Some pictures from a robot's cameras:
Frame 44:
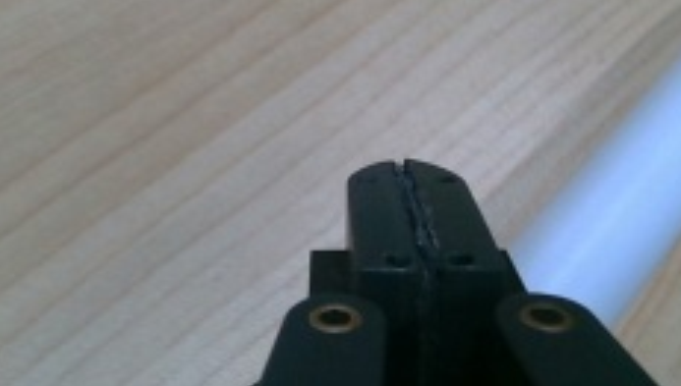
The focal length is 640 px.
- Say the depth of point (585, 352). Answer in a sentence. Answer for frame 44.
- Measured from the camera, point (585, 352) is 6.7 cm away.
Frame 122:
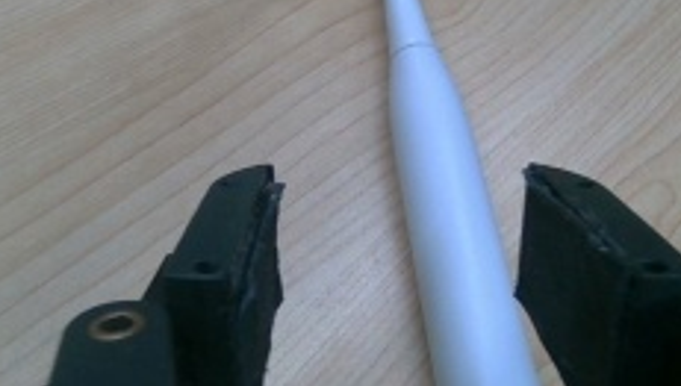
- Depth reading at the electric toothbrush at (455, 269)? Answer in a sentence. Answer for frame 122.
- From where the picture was taken, the electric toothbrush at (455, 269) is about 17.2 cm away.
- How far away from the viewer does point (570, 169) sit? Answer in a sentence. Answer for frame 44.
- The depth of point (570, 169) is 15.6 cm.
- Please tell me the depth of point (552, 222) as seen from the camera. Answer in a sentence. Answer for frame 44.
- The range from the camera to point (552, 222) is 14.0 cm.
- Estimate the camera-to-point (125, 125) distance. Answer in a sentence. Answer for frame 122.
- Point (125, 125) lies at roughly 20.7 cm from the camera.
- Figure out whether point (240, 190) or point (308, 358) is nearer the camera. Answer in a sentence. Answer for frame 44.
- Of point (240, 190) and point (308, 358), the one nearer the lens is point (308, 358).
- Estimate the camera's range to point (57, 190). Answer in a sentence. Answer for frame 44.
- Point (57, 190) sits 14.8 cm from the camera.
